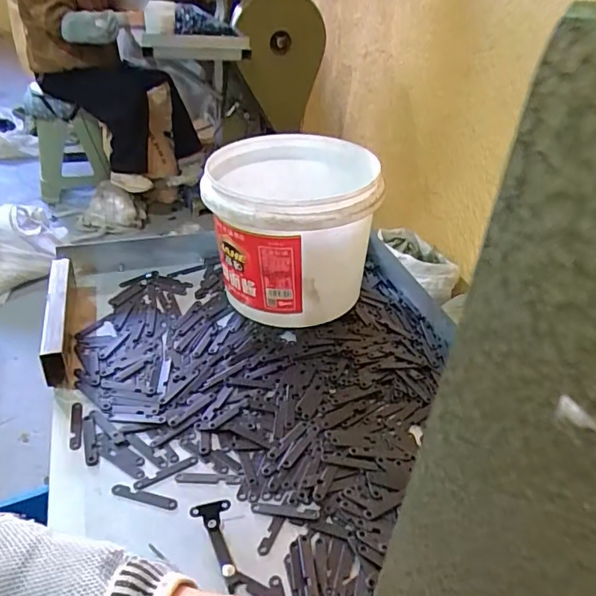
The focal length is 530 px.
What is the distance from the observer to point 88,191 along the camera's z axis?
242.5 cm

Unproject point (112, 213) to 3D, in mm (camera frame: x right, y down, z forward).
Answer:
(-817, -370, 2313)

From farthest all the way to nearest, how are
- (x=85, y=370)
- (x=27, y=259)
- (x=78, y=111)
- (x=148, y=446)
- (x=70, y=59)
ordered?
(x=78, y=111) → (x=70, y=59) → (x=27, y=259) → (x=85, y=370) → (x=148, y=446)

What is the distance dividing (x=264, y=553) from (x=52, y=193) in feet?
8.443

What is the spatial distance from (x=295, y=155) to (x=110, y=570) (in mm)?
502

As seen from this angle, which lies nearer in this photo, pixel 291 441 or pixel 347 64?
pixel 291 441

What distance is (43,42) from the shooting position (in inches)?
86.17

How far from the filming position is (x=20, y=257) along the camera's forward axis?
1900mm

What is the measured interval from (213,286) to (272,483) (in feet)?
0.930

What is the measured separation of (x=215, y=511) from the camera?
383 millimetres

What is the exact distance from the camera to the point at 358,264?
552 mm

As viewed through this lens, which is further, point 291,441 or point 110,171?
point 110,171

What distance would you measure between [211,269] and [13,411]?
3.537 ft

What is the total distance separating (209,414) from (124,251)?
0.286 meters

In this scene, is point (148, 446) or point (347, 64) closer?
point (148, 446)

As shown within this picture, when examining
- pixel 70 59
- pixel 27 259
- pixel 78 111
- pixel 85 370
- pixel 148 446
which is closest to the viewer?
pixel 148 446

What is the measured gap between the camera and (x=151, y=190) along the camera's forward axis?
2.384m

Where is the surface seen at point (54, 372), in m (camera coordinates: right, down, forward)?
(-0.220, 0.068, 0.476)

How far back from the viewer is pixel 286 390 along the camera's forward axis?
19.65 inches

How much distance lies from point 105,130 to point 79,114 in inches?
5.93

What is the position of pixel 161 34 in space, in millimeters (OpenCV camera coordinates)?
(-469, -908, 1815)

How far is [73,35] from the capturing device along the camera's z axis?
2.134 meters

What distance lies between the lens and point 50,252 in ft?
6.413
